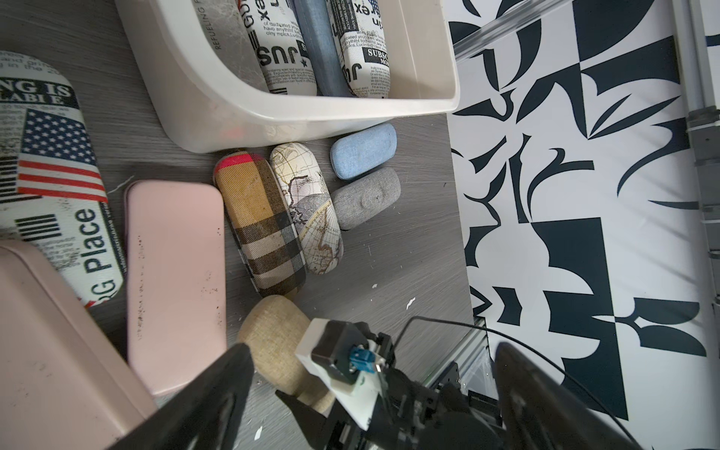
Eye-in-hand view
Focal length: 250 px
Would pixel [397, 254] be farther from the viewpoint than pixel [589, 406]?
No
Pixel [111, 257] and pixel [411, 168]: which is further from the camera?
Pixel [411, 168]
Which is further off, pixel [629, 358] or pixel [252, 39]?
Pixel [629, 358]
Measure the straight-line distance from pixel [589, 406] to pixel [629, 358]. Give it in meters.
0.153 meters
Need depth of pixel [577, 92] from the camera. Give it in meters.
0.584 meters
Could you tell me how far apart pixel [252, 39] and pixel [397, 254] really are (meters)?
0.381 meters
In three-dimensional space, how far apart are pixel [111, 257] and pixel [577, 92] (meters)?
0.841 meters
